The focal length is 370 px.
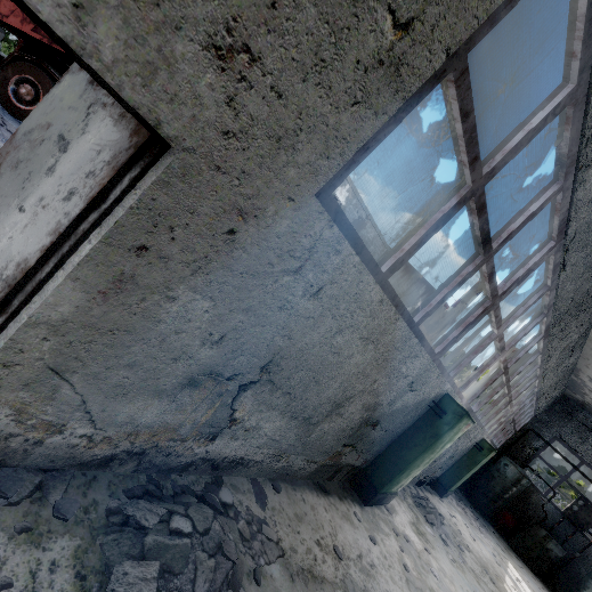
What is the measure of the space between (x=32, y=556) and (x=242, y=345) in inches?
68.0

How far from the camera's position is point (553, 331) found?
27.6ft

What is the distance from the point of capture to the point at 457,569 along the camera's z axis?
7987 millimetres

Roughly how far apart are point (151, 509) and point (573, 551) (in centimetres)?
2082

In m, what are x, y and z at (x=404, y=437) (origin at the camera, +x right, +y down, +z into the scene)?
(1.98, 2.60, 6.77)

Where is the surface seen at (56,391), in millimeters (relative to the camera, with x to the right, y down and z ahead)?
(-1431, 571, 2126)

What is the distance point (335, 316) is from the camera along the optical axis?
3.26m

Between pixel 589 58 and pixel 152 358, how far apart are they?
4.12m

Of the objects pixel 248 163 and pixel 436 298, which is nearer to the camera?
pixel 248 163

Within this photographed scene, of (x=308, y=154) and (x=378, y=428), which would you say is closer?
(x=308, y=154)

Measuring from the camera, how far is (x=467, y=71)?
242 centimetres

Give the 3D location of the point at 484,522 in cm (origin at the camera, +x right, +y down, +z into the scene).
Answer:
(802, 972, 1590)

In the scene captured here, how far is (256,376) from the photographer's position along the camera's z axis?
124 inches

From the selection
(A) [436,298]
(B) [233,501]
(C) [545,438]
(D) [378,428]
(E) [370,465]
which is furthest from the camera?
(C) [545,438]

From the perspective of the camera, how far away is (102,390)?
91.0 inches

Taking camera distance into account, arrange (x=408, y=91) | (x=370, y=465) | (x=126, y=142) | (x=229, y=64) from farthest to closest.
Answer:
(x=370, y=465)
(x=408, y=91)
(x=126, y=142)
(x=229, y=64)

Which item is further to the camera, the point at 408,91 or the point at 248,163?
the point at 408,91

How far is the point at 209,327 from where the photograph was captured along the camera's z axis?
2496 millimetres

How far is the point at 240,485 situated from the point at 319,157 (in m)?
3.62

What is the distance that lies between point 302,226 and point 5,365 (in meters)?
1.85

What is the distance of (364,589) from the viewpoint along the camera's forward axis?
4.47 m

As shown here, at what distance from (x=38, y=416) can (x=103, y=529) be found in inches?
37.4

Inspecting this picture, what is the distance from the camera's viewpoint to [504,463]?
17.3 metres
